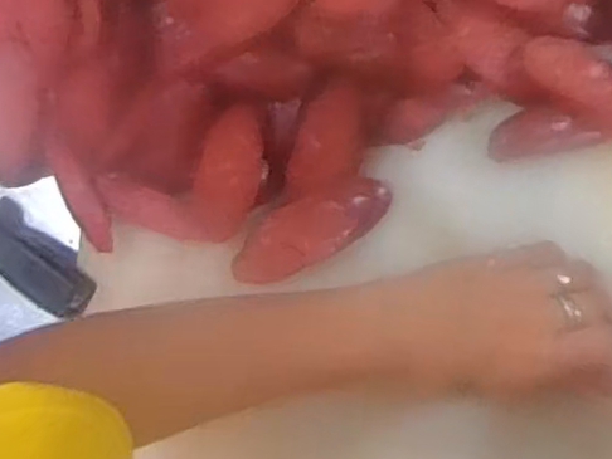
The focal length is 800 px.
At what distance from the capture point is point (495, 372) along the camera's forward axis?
41.3 cm

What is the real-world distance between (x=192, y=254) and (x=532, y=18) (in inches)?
9.85

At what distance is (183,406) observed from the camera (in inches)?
15.56

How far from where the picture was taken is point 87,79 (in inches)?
19.57

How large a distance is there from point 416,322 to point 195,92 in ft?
0.608

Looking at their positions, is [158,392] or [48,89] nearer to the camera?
[158,392]

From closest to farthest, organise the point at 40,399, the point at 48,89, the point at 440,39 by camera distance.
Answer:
the point at 40,399 → the point at 440,39 → the point at 48,89

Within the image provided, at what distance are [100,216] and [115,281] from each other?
4.2 cm

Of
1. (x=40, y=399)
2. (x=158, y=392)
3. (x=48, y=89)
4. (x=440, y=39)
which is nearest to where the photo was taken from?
(x=40, y=399)

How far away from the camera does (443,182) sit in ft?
1.571

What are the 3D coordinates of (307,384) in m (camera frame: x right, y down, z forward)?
(0.001, 0.078, 0.410)

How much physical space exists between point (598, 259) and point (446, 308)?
0.106 m

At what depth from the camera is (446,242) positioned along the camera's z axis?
0.484 metres

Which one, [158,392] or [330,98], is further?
[330,98]

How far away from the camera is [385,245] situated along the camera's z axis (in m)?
0.485

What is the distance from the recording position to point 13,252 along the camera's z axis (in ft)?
1.689

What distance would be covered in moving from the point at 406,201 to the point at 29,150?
257mm

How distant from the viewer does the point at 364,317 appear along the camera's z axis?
1.378 feet

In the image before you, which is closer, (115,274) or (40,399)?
(40,399)

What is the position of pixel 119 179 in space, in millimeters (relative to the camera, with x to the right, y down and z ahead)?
(-116, -32, 503)

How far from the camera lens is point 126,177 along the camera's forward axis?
0.501 metres

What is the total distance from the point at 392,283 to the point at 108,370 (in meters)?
0.153

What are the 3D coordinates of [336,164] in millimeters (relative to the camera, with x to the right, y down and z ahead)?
(19, -39, 478)
